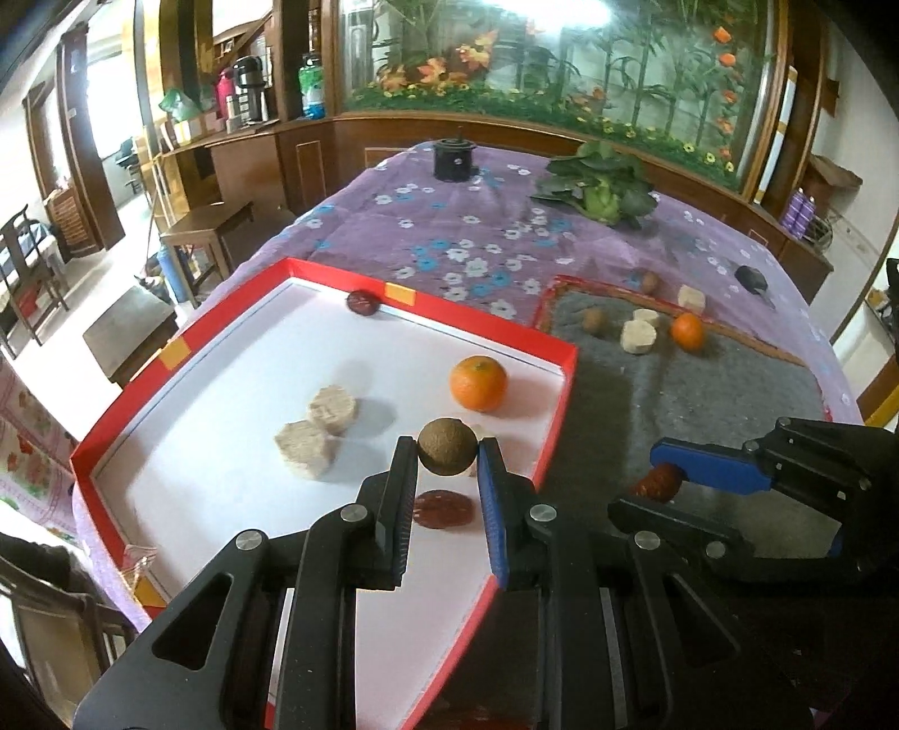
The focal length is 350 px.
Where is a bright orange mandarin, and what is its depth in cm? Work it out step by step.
Pixel: (478, 383)
Endpoints: (448, 384), (508, 384)
Span in the image = 508 - 448 = 60 px
Actual span: about 3.5 cm
Depth = focal length * actual span / span in the image = 350 * 3.5 / 60 = 20.4 cm
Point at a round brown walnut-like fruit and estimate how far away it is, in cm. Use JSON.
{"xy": [447, 452], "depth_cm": 11.6}
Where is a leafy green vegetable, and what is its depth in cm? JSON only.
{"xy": [604, 188], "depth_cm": 39.1}
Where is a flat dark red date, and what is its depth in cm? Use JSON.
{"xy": [444, 509], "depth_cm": 15.3}
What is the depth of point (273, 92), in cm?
106.3
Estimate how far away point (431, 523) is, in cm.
15.1
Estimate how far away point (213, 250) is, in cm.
104.9
